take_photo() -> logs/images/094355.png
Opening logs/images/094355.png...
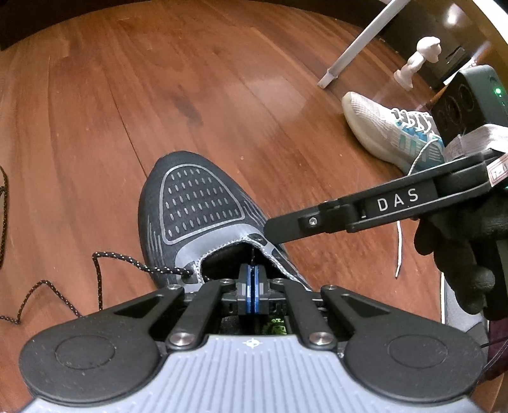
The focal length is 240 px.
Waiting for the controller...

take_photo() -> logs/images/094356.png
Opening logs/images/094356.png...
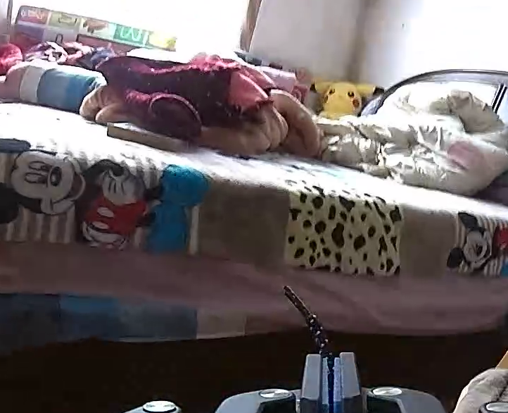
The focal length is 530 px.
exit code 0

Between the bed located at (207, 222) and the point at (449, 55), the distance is 2048 millimeters.
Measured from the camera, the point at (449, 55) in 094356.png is 2457 millimeters away.
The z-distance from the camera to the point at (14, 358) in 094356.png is 736 millimeters.
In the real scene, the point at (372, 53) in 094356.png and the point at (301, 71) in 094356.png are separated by 441 millimeters, point to point.
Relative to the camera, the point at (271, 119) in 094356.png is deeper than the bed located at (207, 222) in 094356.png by 513 millimeters.
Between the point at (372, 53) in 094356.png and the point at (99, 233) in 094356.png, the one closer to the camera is the point at (99, 233) in 094356.png.
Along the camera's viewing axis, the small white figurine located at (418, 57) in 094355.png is 511 millimeters out.
